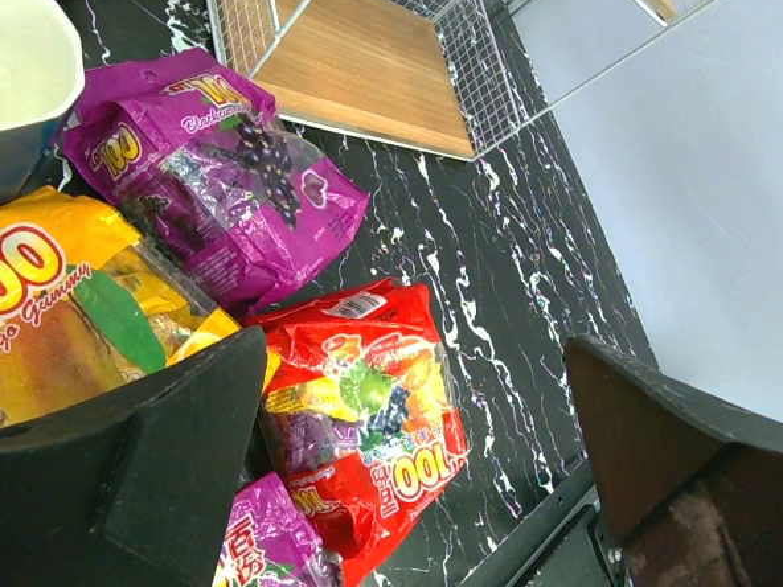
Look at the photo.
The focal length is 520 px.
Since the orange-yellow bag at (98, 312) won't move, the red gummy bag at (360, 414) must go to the left in the image to meet it.
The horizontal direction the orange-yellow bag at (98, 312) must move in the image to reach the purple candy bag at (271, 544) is right.
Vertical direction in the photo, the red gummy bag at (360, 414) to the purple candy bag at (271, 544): down.
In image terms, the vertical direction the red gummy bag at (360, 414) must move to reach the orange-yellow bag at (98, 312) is up.
